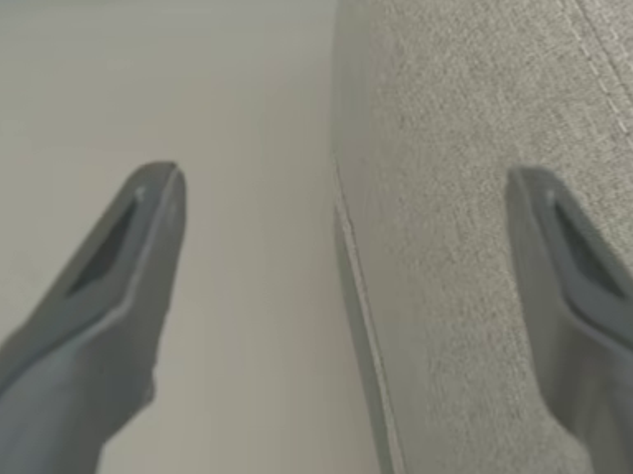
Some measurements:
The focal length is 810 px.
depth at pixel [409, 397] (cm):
30.6
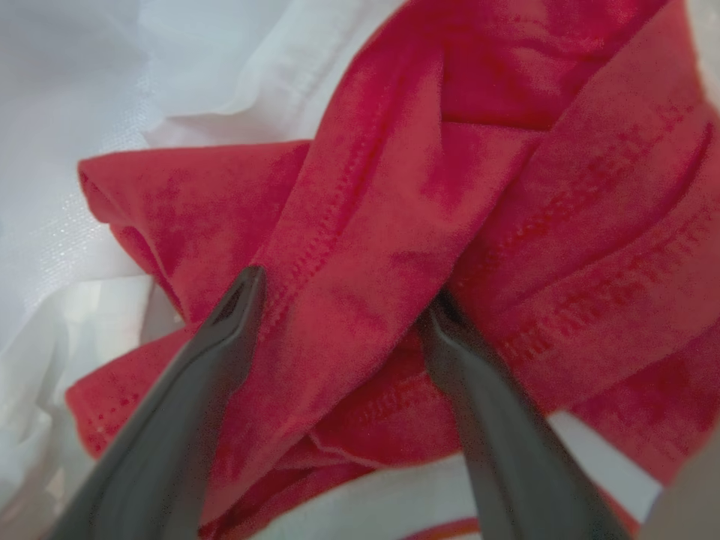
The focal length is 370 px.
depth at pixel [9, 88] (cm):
9.1
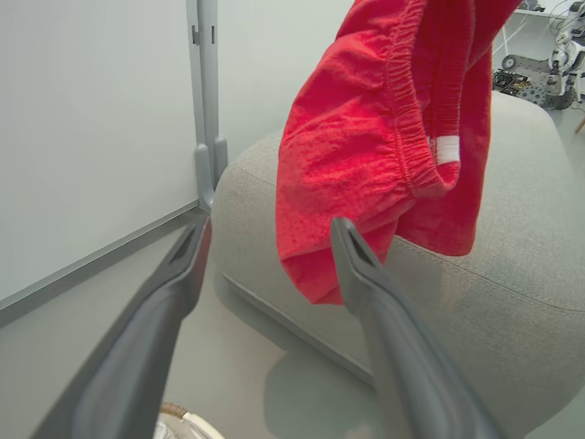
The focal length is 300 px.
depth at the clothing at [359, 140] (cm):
19.2
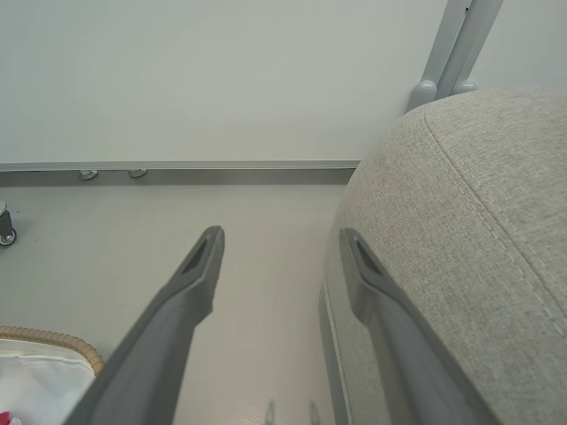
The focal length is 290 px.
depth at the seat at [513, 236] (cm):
13.5
